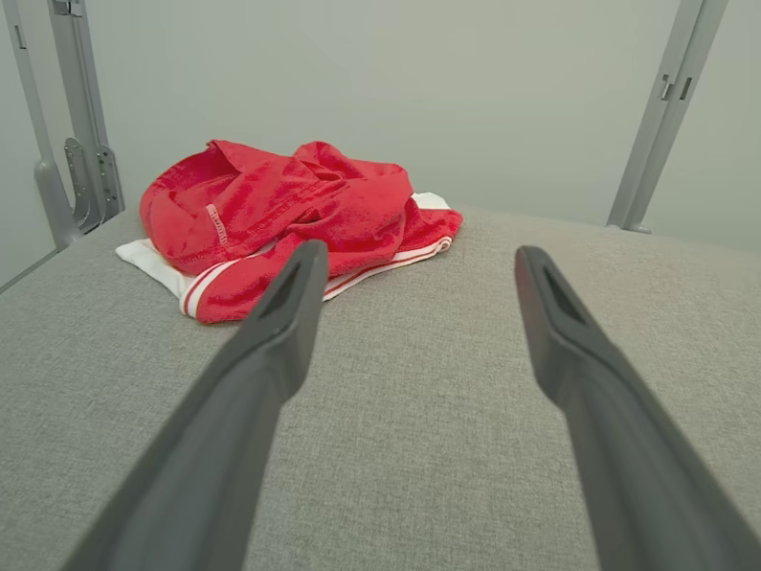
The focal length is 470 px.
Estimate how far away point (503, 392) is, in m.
0.275
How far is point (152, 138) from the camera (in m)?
0.858
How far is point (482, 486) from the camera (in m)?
0.228
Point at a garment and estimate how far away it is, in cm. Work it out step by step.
Position in the image: (241, 200)
Edge pixels: (117, 254), (411, 188)
Apparent size = sqrt((411 - 117)^2 + (254 - 188)^2) = 301 px
Physical size ≈ 24.1 cm
Distance from the camera = focal length * physical size / apparent size = 470 * 24.1 / 301 = 37.6 cm
